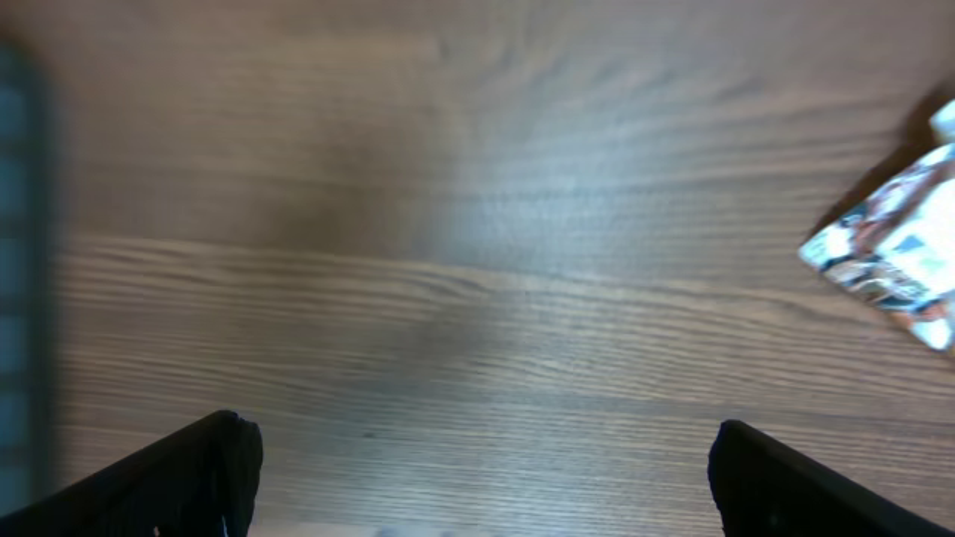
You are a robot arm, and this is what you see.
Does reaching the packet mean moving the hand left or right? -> right
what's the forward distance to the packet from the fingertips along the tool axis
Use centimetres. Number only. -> 17.5
